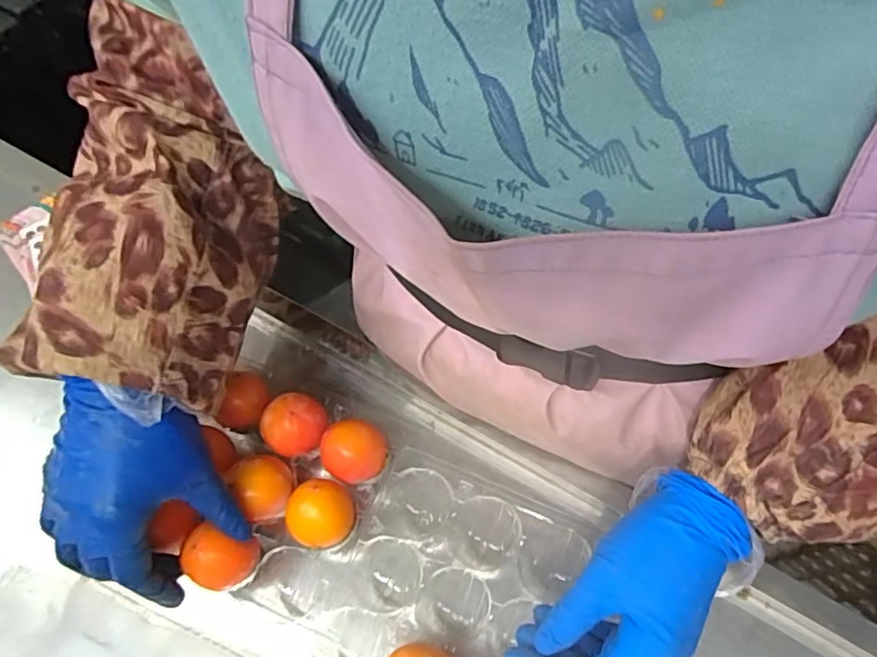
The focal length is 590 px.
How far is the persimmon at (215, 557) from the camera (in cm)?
35.5
